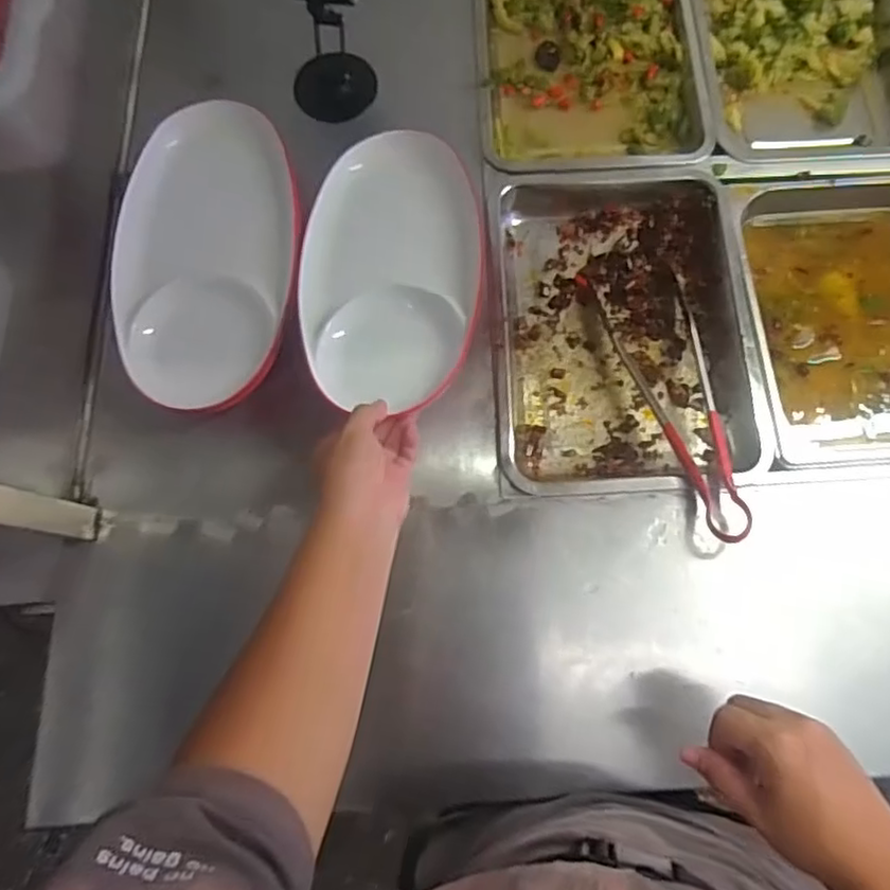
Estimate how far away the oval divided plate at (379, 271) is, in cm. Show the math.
Edges: (391, 131), (391, 415)
Actual size ≈ 27.6 cm
Size in the image = 415 - 131 = 284 px
Focal length ≈ 690 px
Distance from the camera = focal length × actual size / size in the image = 690 × 27.6 / 284 = 67.1 cm
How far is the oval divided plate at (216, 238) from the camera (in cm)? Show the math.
Edges: (232, 100), (181, 412)
Actual size ≈ 31.5 cm
Size in the image = √((232 - 181)² + (412 - 100)²) = 316 px
Distance from the camera = focal length × actual size / size in the image = 690 × 31.5 / 316 = 68.8 cm
